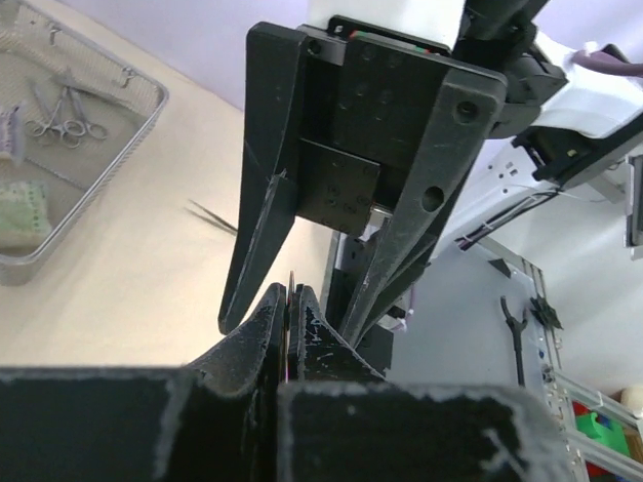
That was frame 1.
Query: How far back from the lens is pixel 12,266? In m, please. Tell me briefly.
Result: 0.413 metres or so.
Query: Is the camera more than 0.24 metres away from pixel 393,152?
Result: no
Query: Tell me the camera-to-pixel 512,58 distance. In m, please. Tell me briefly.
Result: Roughly 0.259 metres.
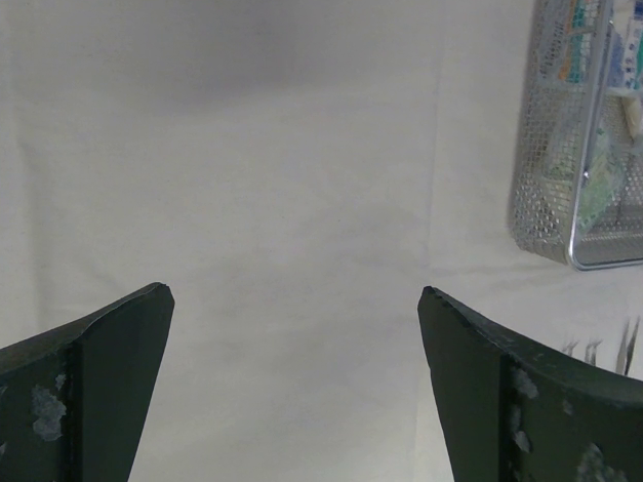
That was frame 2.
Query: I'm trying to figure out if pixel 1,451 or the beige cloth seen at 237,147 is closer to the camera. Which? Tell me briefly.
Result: Pixel 1,451, by the look of it.
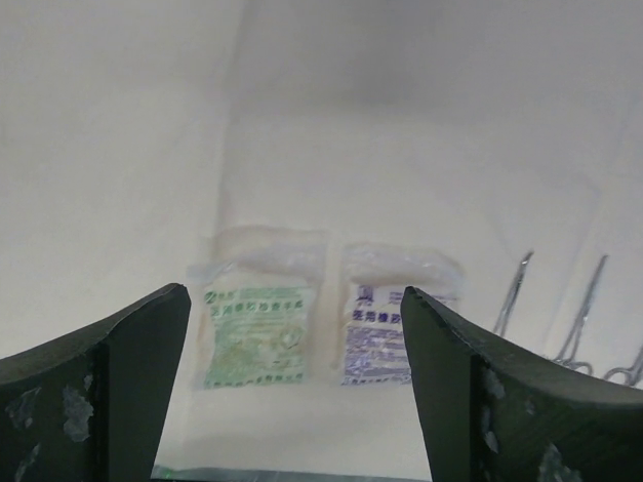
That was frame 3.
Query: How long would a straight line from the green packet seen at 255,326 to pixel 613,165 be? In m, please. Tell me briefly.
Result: Around 0.293 metres.
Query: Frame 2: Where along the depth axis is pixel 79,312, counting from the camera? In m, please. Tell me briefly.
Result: Its depth is about 0.271 metres.
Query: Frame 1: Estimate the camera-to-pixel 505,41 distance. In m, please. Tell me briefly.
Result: Pixel 505,41 sits about 0.247 metres away.
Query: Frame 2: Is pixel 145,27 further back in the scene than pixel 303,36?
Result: no
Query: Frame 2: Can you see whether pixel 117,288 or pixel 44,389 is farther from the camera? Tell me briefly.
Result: Pixel 117,288 is the more distant one.
